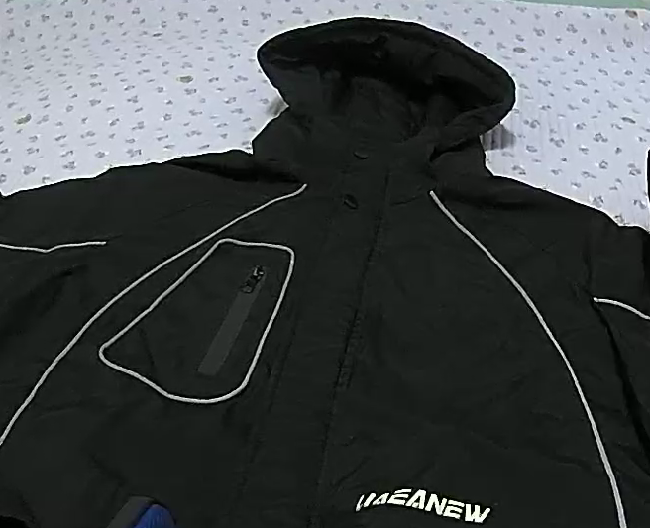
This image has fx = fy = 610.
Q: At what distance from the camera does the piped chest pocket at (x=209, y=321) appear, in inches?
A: 17.0 inches
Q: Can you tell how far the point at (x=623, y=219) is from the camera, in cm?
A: 52.4 centimeters
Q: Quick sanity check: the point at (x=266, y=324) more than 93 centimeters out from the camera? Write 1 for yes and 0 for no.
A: 0
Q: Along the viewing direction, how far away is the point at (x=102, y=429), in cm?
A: 34.5 centimeters
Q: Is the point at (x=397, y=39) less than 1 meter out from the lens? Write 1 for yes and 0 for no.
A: 1
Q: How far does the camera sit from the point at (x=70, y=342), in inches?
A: 16.0 inches
